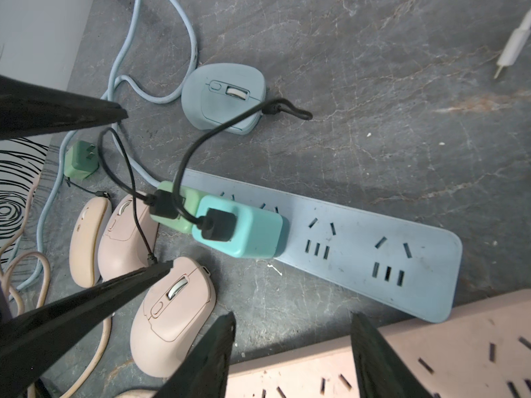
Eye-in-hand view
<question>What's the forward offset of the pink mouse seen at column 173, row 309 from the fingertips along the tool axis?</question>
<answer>around 2.5 inches</answer>
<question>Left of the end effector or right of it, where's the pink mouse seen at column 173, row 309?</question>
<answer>left</answer>
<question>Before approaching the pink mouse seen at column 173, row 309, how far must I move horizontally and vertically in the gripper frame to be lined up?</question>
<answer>left: 3.9 inches, down: 2.8 inches</answer>
